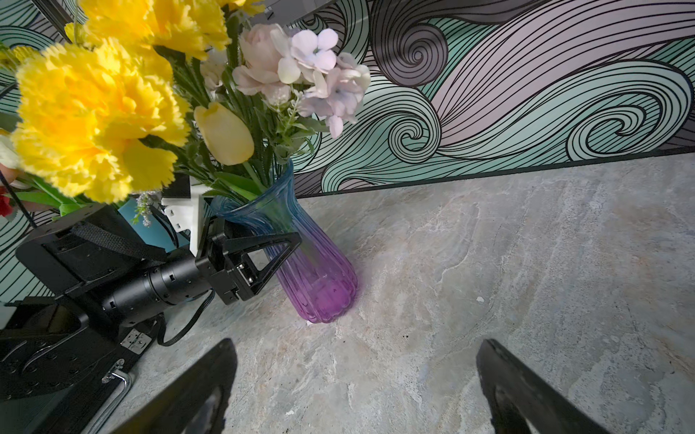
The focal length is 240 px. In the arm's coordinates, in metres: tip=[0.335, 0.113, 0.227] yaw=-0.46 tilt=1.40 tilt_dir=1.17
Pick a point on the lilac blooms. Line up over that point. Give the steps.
Lilac blooms: pixel (319, 75)
Going straight down, the gripper lands: below the image
Error right in the image ≈ -0.007 m
Error up in the image ≈ 0.172 m
Image right, in the arm's axes = (cos(yaw), sin(yaw)) = (cos(-0.46), sin(-0.46)) = (0.896, -0.444)
Image up, in the arm's axes = (-sin(yaw), cos(yaw)) = (0.444, 0.896)
Move = error right × image right + error up × image up = -0.007 × (0.896, -0.444) + 0.172 × (0.444, 0.896) = (0.070, 0.157) m
Goal = tip + move = (0.335, 0.113) + (0.070, 0.157) = (0.405, 0.270) m
Length of the move = √(0.070² + 0.157²) = 0.172 m
Lined up before the move (within 0.02 m)? 0.172 ≥ 0.02, so no
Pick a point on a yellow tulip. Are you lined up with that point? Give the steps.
Yellow tulip: pixel (225, 131)
Going straight down, the gripper lands: below the image
Error right in the image ≈ -0.084 m
Error up in the image ≈ 0.137 m
Image right, in the arm's axes = (cos(yaw), sin(yaw)) = (cos(-0.46), sin(-0.46)) = (0.896, -0.444)
Image up, in the arm's axes = (-sin(yaw), cos(yaw)) = (0.444, 0.896)
Move = error right × image right + error up × image up = -0.084 × (0.896, -0.444) + 0.137 × (0.444, 0.896) = (-0.014, 0.160) m
Goal = tip + move = (0.335, 0.113) + (-0.014, 0.160) = (0.321, 0.273) m
Length of the move = √((-0.014)² + 0.160²) = 0.161 m
Lined up (within 0.02 m)? 0.161 ≥ 0.02, so no
